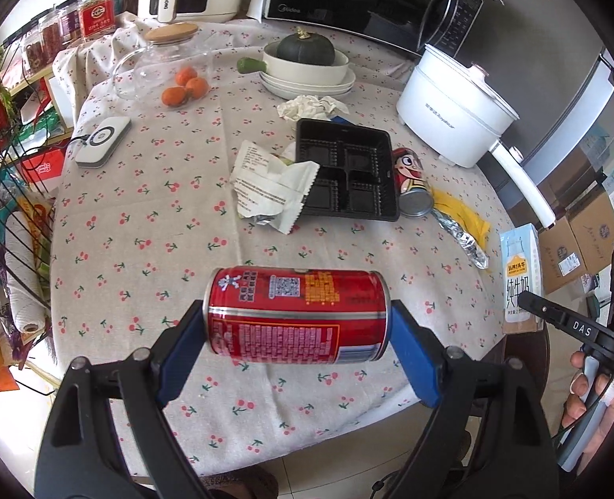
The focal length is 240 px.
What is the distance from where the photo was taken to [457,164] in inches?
16.28

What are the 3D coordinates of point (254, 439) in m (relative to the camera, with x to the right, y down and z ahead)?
(-0.040, 0.154, 0.149)

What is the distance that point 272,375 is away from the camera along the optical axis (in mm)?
181

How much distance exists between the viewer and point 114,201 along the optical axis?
205mm

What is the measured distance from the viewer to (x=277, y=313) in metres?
0.101

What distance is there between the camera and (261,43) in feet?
1.131

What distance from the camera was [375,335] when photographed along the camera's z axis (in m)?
0.104

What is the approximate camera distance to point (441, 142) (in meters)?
0.362

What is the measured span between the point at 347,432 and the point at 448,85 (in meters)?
0.522

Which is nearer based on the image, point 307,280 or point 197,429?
point 307,280

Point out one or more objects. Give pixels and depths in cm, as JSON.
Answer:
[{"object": "white bowl", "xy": [307, 70], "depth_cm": 29.3}, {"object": "black divided tray", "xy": [346, 175], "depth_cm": 25.2}, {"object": "tipped cartoon can", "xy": [412, 183], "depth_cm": 24.7}, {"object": "red drink can", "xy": [295, 315], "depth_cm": 10.2}, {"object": "dark green squash", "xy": [304, 48], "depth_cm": 28.8}, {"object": "cherry-print table", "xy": [148, 242], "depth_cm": 20.1}]

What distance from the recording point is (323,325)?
102 mm

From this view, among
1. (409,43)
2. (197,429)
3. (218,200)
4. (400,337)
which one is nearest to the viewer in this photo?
(400,337)

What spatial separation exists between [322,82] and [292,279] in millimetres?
341

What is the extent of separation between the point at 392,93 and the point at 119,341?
2.132 ft

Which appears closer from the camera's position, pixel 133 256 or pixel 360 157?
pixel 133 256

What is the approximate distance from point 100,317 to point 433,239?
37.7 centimetres

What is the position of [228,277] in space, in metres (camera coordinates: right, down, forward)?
(-0.037, 0.013, 0.110)
